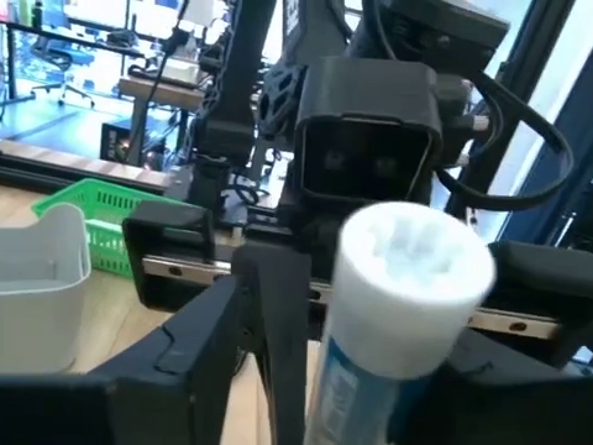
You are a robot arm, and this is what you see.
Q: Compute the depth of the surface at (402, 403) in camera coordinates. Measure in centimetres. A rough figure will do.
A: 7 cm
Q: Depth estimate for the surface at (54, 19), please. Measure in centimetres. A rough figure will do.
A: 361 cm
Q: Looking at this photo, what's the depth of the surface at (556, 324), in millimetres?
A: 163 mm
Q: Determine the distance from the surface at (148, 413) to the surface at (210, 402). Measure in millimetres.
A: 32 mm
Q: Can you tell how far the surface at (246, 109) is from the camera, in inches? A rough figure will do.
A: 20 in
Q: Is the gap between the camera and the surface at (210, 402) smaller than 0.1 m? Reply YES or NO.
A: YES
